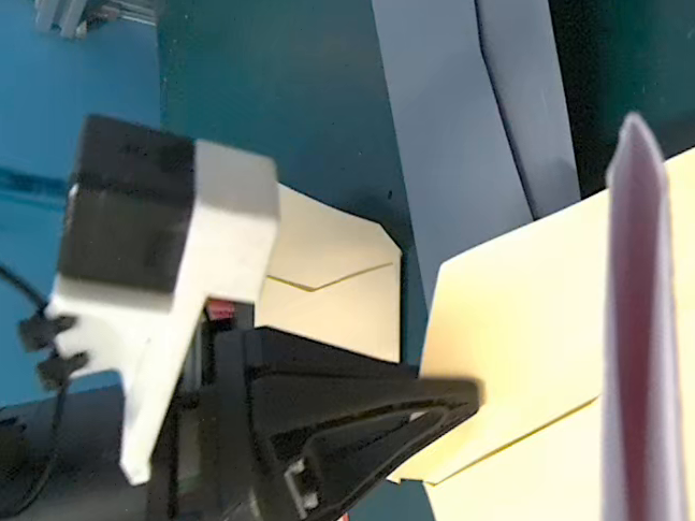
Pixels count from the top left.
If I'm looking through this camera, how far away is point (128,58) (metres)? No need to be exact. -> 0.88
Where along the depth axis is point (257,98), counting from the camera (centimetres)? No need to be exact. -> 58
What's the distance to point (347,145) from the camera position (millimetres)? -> 442
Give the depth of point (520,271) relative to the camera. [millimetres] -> 230
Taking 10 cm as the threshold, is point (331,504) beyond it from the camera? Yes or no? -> Yes.
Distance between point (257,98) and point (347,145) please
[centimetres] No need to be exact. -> 16
